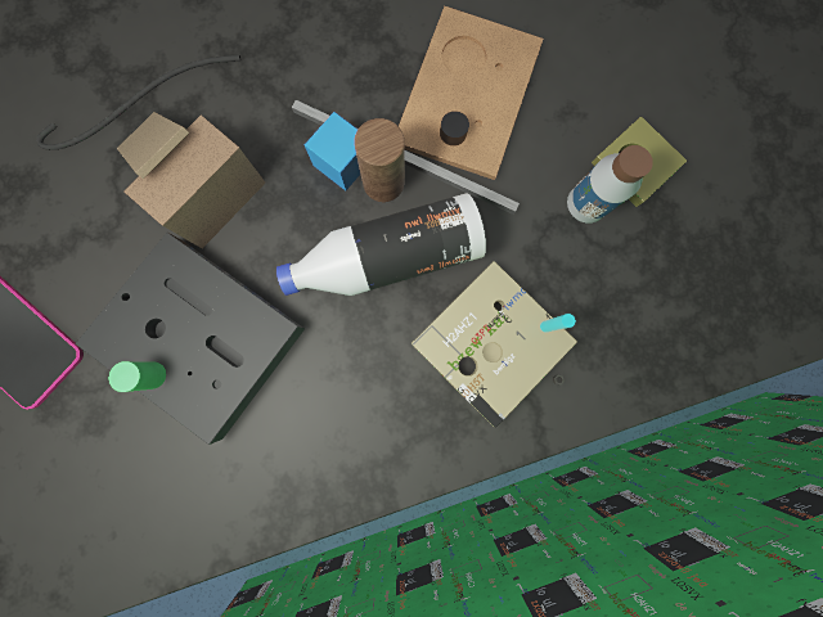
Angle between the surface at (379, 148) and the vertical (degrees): 90
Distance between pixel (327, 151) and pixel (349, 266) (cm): 12.7
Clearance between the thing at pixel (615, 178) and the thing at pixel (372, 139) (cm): 18.3
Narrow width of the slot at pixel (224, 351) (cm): 1.4
